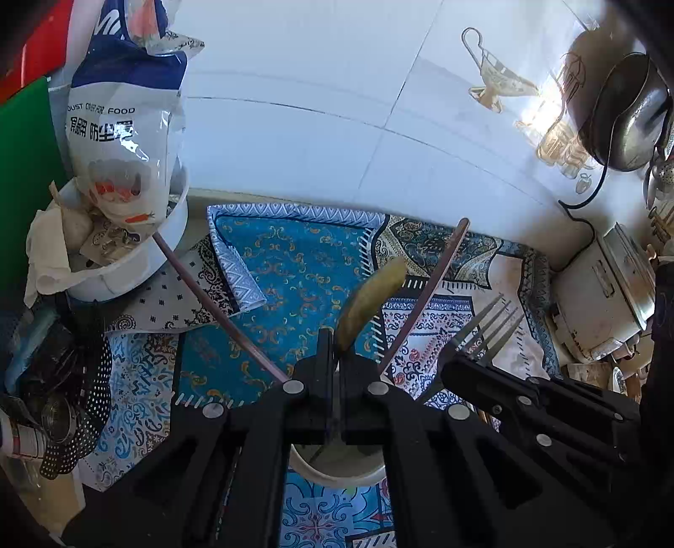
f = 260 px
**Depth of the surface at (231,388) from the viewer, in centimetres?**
It's roughly 21.8 cm from the lens.

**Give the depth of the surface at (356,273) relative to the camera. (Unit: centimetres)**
About 34.5 cm.

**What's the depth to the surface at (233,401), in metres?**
Its depth is about 0.211 m.

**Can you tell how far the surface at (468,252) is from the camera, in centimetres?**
40.7 cm.

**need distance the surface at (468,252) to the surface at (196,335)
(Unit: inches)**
16.6 in or so.

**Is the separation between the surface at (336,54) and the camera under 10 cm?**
no

